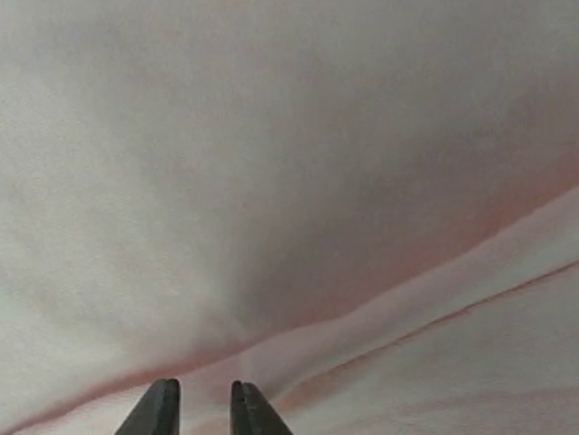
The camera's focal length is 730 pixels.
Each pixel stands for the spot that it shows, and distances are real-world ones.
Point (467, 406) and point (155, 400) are 6 cm apart.
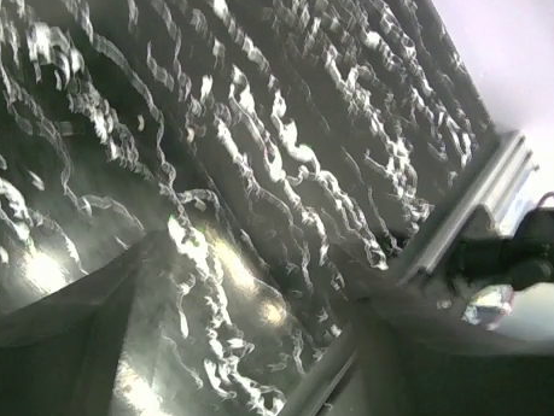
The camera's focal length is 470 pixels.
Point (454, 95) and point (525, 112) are 17 cm apart.
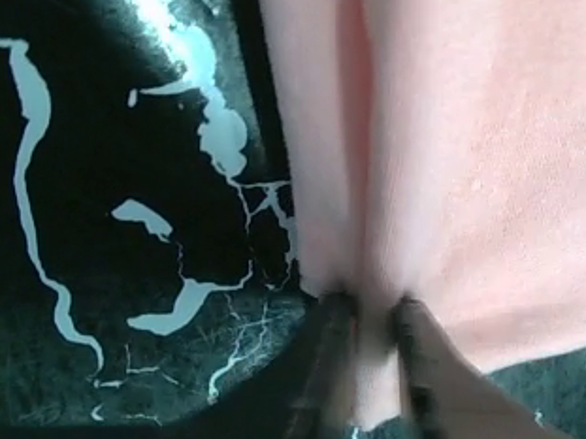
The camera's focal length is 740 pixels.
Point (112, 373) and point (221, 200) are 4 cm apart.
